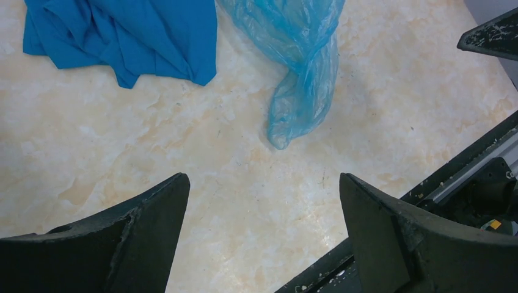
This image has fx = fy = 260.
Question: How far does the crumpled deep-blue sheet near (131, 36) sit from the gripper fingertips in cm?
Answer: The gap is 29.2 centimeters.

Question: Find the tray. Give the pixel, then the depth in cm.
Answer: I'd need a view that shows the tray, and this one doesn't.

